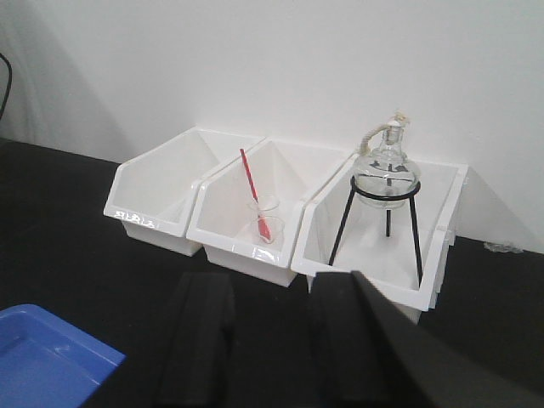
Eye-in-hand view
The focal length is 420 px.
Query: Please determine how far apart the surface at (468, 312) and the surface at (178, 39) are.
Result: 23 in.
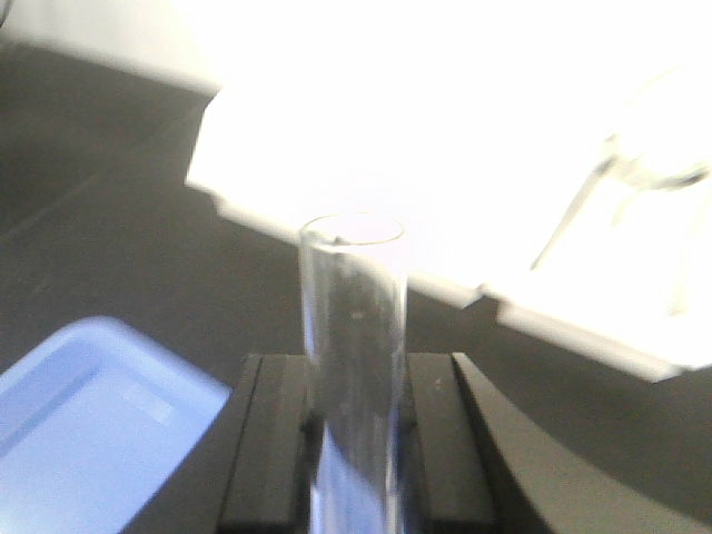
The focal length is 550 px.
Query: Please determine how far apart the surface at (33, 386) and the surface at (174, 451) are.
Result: 4 in.
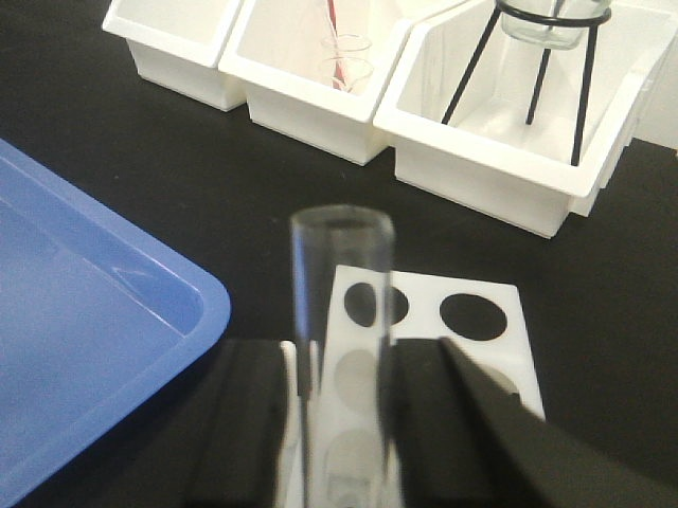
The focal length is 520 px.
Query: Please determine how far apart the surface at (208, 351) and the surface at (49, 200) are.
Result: 7 in.
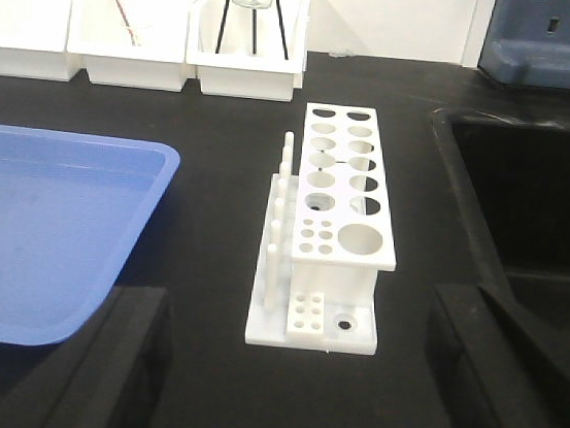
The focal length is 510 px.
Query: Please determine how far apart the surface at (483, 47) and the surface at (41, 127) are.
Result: 27 in.
